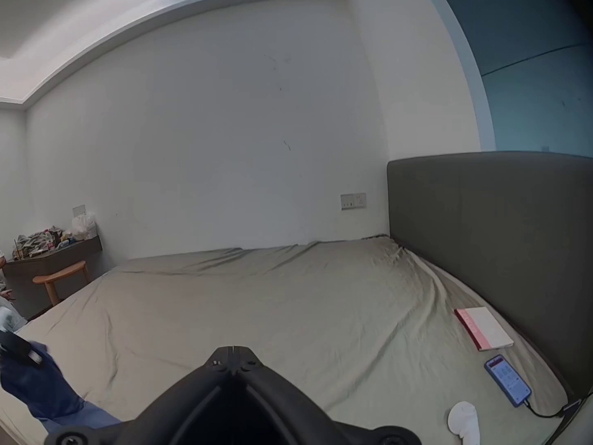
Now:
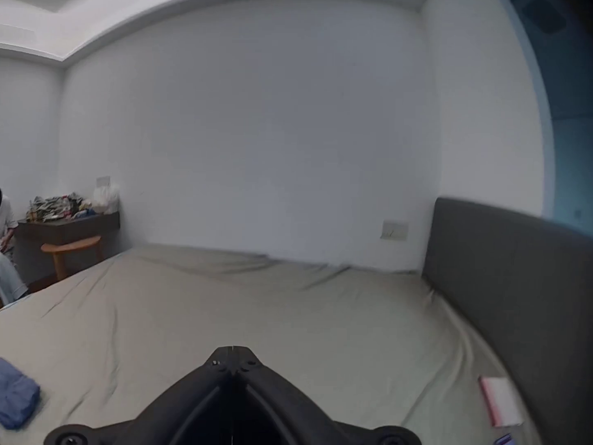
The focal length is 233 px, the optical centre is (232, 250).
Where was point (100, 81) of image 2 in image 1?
[61, 116]
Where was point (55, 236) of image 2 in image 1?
[43, 268]
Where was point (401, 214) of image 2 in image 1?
[356, 184]
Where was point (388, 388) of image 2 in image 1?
[358, 333]
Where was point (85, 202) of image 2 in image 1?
[65, 232]
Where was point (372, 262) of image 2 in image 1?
[338, 234]
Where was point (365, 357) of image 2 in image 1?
[333, 312]
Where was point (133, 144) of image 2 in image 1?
[100, 170]
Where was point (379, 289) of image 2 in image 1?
[346, 256]
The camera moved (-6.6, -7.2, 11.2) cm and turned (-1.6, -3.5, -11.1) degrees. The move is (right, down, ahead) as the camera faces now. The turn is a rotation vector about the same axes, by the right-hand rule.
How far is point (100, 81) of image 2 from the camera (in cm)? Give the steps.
Same point in image 1: (61, 116)
Lens distortion: too large to triangulate
Estimated depth ≈ 150.4 cm
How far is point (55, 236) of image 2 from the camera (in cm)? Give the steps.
Same point in image 1: (43, 268)
Lens distortion: too large to triangulate
Estimated depth ≈ 126.8 cm
